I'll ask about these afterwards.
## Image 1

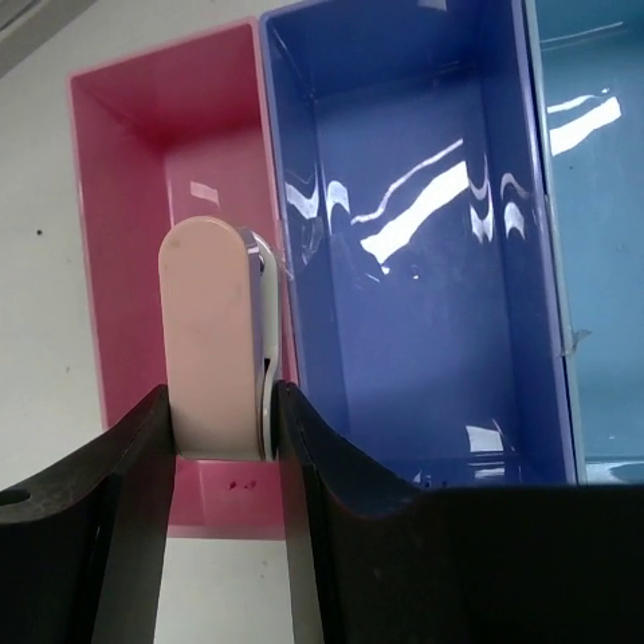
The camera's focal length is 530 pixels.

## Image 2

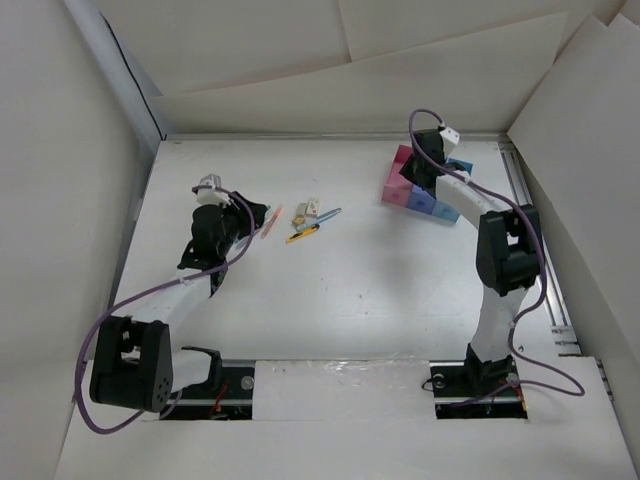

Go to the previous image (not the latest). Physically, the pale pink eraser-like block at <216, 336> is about 2.3 inches in length.
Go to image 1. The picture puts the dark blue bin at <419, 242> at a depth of 8.6 inches.
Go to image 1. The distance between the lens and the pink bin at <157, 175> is 9.6 inches.
